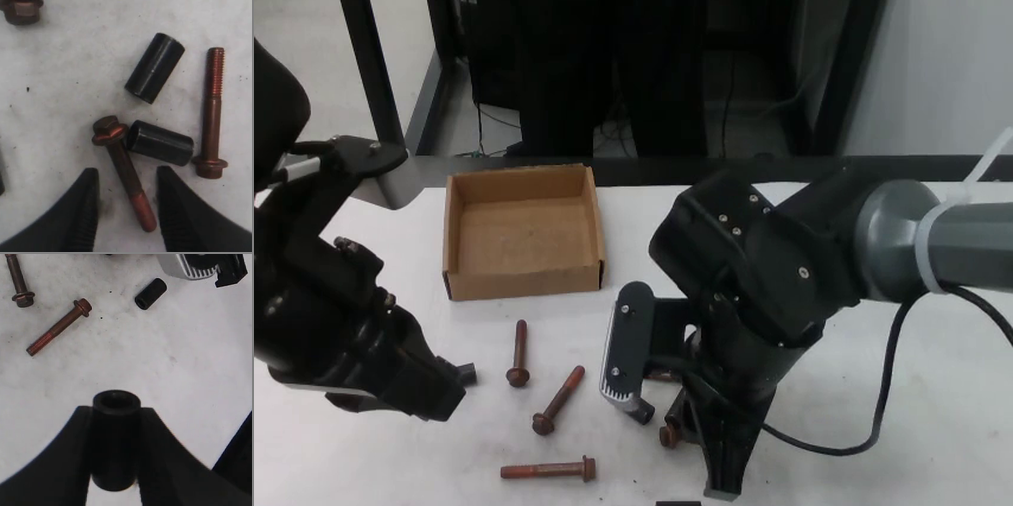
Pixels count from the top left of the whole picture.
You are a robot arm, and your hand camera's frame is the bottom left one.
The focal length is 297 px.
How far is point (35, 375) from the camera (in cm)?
27.8
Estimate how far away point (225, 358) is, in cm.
35.3
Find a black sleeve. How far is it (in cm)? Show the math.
Location: (116, 441)
Edge pixels: (111, 491), (118, 390)
Size in the image = sqrt((118 - 111)^2 + (491 - 390)^2) = 101 px
Actual size: about 3.7 cm
Distance = focal length * actual size / size in the image = 297 * 3.7 / 101 = 10.9 cm
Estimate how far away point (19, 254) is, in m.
0.282
